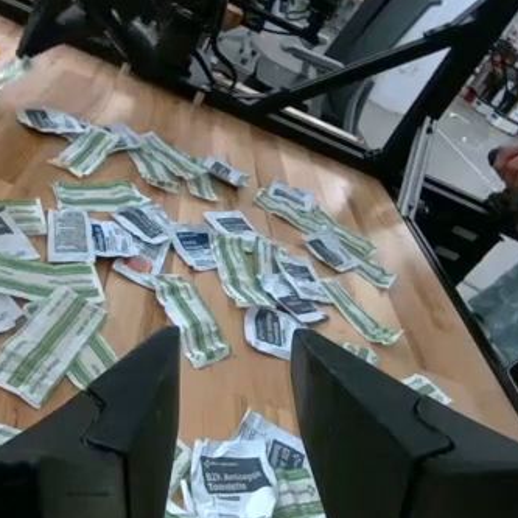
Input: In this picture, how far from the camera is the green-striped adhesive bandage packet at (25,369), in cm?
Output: It's about 26.7 centimeters away.
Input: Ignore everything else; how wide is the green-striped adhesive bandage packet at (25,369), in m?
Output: I'd estimate 0.033 meters.
